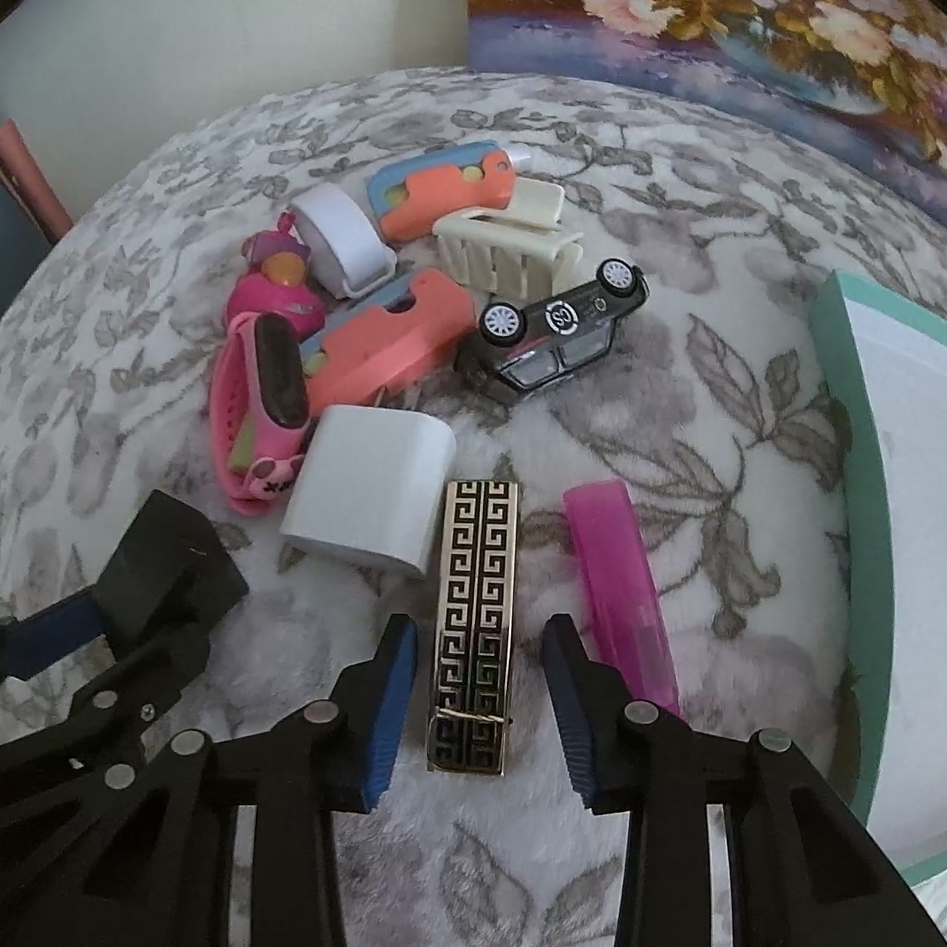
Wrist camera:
How much is the width of the Greek-key patterned case in mm? Approximately 20 mm
